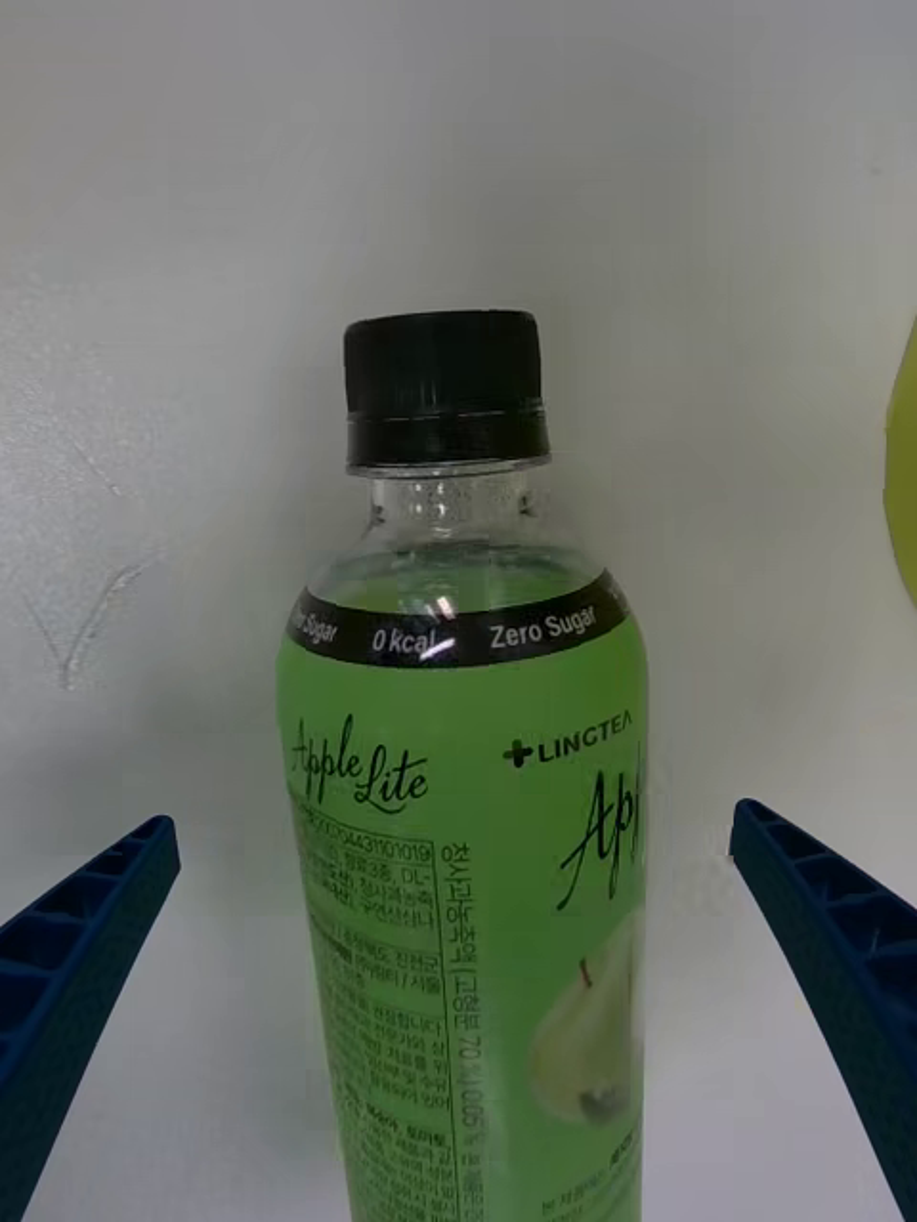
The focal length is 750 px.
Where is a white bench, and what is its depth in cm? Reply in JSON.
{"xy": [174, 289], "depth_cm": 13.1}
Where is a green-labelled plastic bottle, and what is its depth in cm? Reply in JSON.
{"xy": [470, 841], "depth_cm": 10.5}
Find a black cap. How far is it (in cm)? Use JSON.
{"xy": [442, 388], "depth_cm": 10.6}
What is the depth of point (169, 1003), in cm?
16.7
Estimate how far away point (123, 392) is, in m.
0.13
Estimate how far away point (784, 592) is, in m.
0.19
